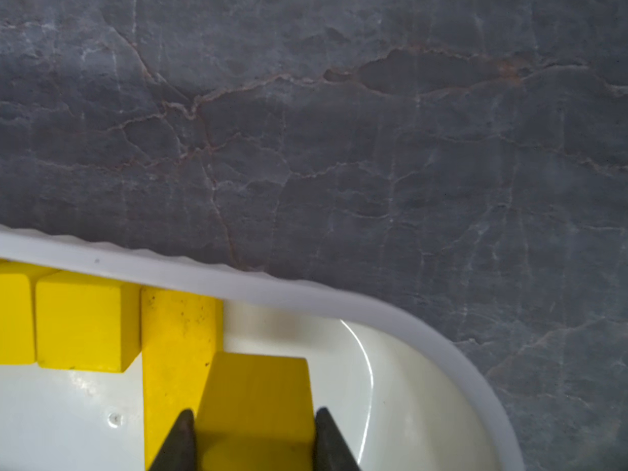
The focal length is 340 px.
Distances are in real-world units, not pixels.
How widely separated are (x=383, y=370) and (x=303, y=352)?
0.033 meters

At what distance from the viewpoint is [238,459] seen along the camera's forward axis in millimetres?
77

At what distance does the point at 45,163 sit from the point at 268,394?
0.414ft

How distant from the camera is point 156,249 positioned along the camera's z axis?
0.440 ft

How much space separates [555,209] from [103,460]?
0.695 ft

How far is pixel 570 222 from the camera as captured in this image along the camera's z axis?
15.5 cm

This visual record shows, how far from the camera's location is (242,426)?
0.079m

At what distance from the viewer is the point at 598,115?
0.502 ft

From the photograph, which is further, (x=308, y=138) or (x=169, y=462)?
(x=308, y=138)

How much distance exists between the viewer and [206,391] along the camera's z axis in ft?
0.287

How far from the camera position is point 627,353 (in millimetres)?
162

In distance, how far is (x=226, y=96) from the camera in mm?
133

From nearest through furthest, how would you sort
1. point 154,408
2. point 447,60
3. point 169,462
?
point 169,462 < point 154,408 < point 447,60

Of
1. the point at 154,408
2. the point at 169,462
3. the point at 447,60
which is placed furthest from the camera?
the point at 447,60

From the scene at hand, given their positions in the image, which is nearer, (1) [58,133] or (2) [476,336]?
(1) [58,133]

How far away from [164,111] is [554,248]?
0.534 feet

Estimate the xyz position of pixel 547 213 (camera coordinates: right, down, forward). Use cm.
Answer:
(8.8, -0.8, 15.3)

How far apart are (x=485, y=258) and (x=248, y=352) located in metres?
0.102

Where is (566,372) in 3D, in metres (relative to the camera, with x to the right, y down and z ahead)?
(0.099, 0.052, 0.160)

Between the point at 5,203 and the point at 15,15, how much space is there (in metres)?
0.072

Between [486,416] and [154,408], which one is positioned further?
[154,408]

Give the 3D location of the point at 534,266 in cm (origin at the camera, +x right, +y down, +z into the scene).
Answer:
(8.4, 1.2, 15.5)

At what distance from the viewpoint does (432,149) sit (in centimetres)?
14.6
